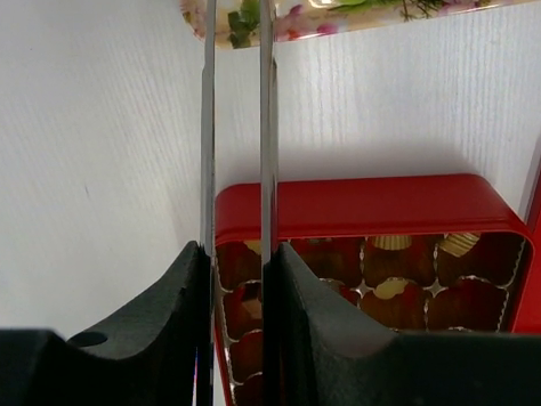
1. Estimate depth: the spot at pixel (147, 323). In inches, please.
3.2
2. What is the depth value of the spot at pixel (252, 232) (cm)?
24.5
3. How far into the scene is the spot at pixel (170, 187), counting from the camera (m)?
0.294
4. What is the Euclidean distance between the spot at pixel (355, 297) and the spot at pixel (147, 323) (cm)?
21.3
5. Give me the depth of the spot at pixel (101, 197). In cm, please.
29.9
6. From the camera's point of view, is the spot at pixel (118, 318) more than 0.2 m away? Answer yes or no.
no
